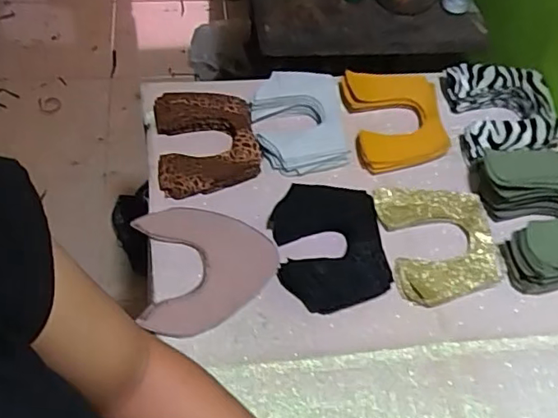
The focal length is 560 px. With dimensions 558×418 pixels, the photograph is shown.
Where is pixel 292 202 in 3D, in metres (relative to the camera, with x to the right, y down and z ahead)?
(0.016, -0.008, 0.718)

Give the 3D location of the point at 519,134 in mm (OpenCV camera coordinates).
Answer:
(328, -103, 795)

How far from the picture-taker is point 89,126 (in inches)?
69.51

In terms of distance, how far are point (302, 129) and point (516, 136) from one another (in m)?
0.292

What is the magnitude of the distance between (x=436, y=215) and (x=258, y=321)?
27.5cm

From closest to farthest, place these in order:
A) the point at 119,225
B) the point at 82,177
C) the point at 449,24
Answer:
the point at 449,24 → the point at 119,225 → the point at 82,177

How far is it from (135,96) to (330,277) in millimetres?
1341

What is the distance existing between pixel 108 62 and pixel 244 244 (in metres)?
1.456

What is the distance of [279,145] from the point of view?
29.82 inches

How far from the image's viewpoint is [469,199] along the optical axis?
29.76 inches

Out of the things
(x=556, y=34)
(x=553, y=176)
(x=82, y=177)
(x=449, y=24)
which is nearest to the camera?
(x=553, y=176)

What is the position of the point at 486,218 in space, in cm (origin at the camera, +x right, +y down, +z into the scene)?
(26.8, 1.3, 75.0)

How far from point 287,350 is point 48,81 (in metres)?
1.551

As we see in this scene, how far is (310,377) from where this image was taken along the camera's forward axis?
0.620 m

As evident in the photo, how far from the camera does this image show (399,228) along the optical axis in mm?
734

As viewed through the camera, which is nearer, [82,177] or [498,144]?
[498,144]

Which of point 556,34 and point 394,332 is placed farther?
point 556,34

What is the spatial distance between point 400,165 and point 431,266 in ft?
0.511

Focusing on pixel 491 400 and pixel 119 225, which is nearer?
pixel 491 400

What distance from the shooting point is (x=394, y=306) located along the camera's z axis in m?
0.671

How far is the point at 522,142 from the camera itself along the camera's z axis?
0.788 m

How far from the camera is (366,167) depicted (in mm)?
785

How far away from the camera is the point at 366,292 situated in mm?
667
